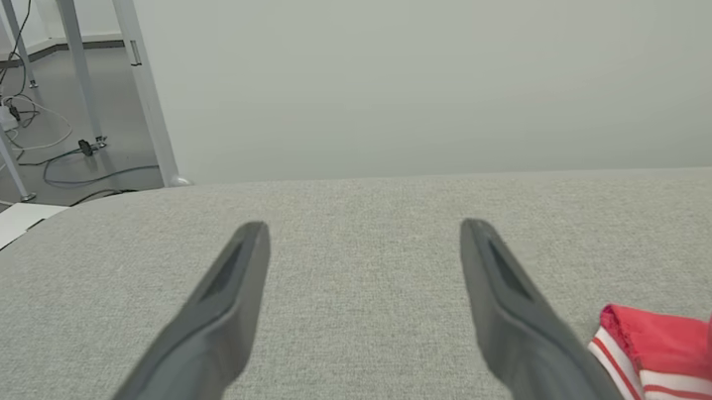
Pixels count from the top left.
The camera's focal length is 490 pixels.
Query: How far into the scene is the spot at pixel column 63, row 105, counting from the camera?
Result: ~2.030 metres
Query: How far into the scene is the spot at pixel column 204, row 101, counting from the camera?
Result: ~0.702 metres
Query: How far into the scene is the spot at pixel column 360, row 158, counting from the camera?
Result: ~0.726 metres
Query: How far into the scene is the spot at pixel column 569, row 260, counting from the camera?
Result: ~0.329 metres
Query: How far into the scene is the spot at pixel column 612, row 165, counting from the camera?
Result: ~0.694 metres
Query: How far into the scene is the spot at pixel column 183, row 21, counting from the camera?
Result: ~0.644 metres
